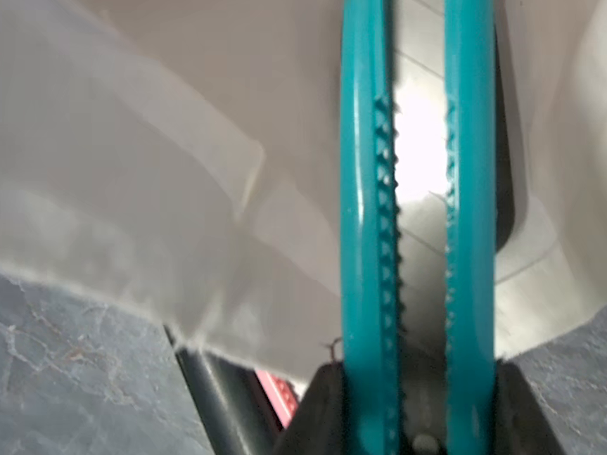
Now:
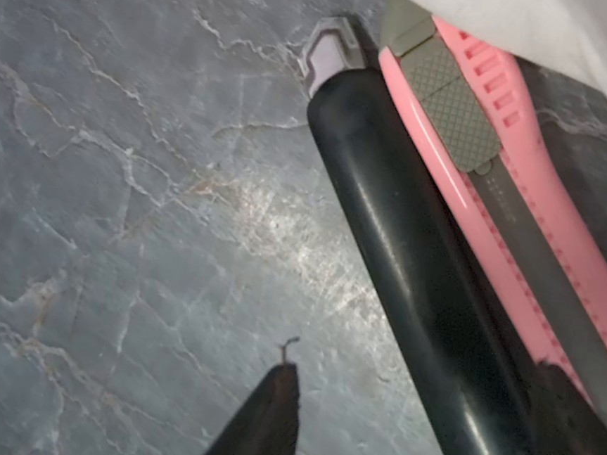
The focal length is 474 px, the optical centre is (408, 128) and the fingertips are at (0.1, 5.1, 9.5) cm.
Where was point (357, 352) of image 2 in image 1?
out of view
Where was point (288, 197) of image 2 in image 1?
[143, 358]
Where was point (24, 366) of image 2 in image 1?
out of view
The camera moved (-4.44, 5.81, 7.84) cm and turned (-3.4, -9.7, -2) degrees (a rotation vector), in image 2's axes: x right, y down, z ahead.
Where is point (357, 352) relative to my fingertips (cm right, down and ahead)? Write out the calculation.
Same point in image 1: out of view, so can't triangulate
Depth by eye ~ 14.6 cm
Right of the camera ~ -1.6 cm
Down from the camera ~ 6.4 cm
Offset = (right, down, depth) - fingertips = (-1.6, 6.4, 14.6) - (0.1, 5.1, 9.5) = (-1.7, 1.3, 5.1) cm
Is that point where the fingertips would close? no
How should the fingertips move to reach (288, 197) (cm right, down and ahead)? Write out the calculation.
Same point in image 1: (143, 358)
Lens distortion: small, but non-square pixels can throw off triangulation
Depth by eye ~ 15.3 cm
Right of the camera = (x - centre x) * depth / focal length = (288 - 408) * 15.3 / 474 = -3.9 cm
Down from the camera = (y - centre y) * depth / focal length = (197 - 128) * 15.3 / 474 = 2.2 cm
Offset = (right, down, depth) - fingertips = (-3.9, 2.2, 15.3) - (0.1, 5.1, 9.5) = (-4.0, -2.9, 5.8) cm
Is that point where the fingertips would close? no
